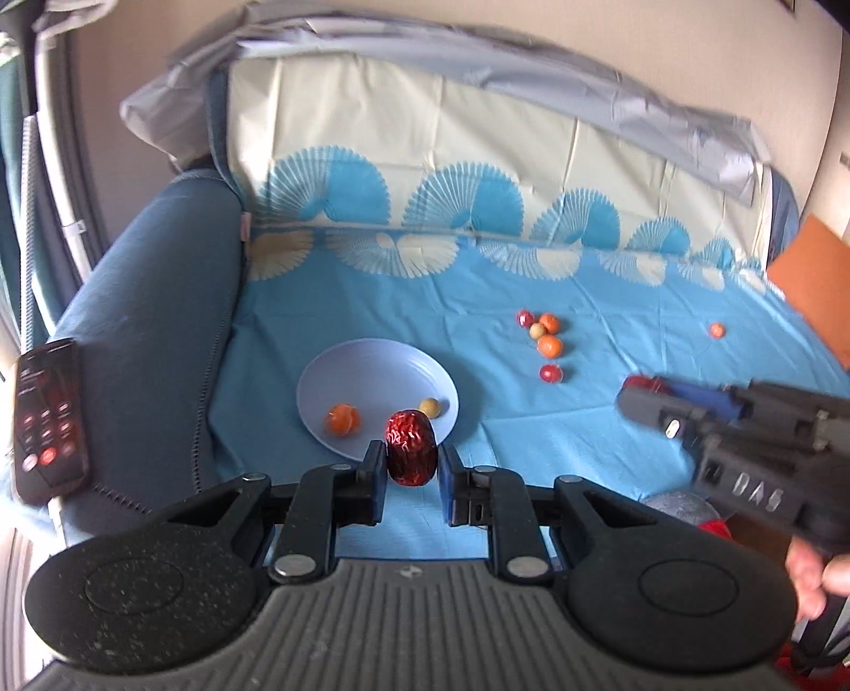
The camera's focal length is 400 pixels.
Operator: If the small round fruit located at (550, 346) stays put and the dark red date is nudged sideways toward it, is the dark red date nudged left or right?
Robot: Right
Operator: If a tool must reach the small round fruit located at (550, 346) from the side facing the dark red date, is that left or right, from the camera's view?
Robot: Left
